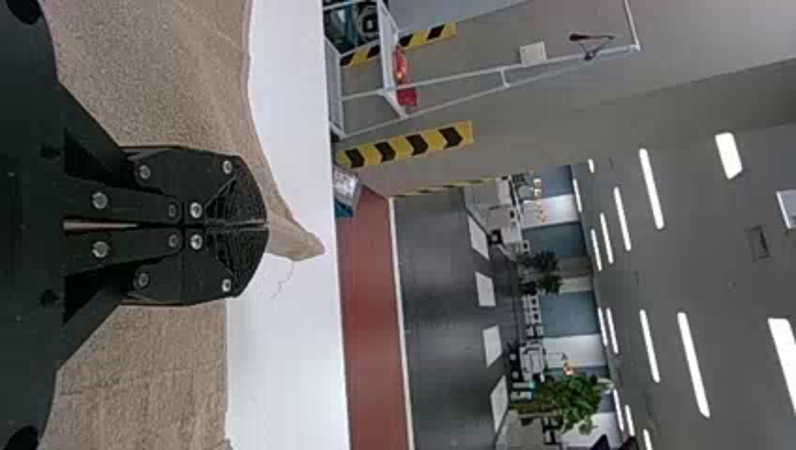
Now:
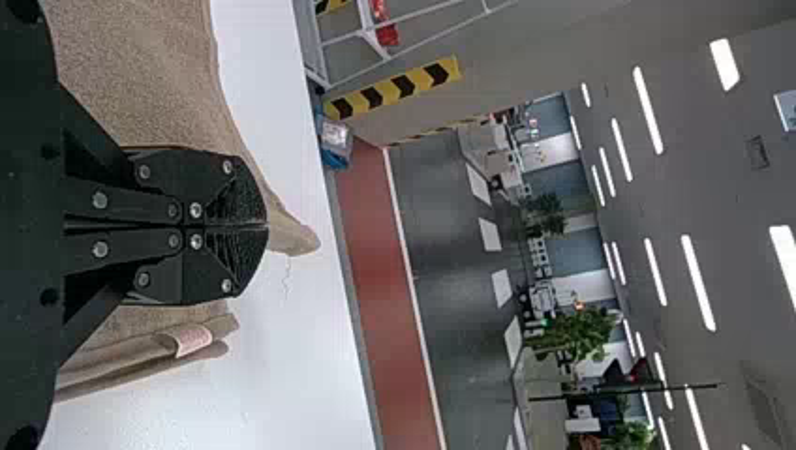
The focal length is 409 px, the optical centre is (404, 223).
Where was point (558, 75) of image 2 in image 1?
[567, 149]
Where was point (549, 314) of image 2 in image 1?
[538, 376]
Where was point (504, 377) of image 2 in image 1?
[487, 442]
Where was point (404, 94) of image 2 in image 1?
[417, 152]
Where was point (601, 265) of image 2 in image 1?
[594, 329]
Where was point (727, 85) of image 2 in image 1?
[730, 173]
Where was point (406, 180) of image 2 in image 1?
[408, 231]
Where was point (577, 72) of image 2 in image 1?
[584, 149]
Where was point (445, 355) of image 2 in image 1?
[429, 415]
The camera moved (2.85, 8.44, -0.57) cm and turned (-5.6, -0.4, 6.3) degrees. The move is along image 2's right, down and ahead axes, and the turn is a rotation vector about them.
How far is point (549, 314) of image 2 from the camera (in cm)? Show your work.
Match in image 1: (538, 376)
Lens distortion: small
With the camera's turn undone = (538, 376) rotated by (5.6, 0.4, -6.3) degrees = (551, 317)
Parallax in y = 317 − 314 = 3 px, too small to triangulate
Depth by eye ≈ 857.6 cm
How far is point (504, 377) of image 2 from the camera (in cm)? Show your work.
Match in image 1: (487, 442)
Lens distortion: small
With the camera's turn undone = (487, 442) rotated by (5.6, 0.4, -6.3) degrees = (507, 383)
Parallax in y = 383 − 377 = 6 px, too small to triangulate
Depth by eye ≈ 532.7 cm
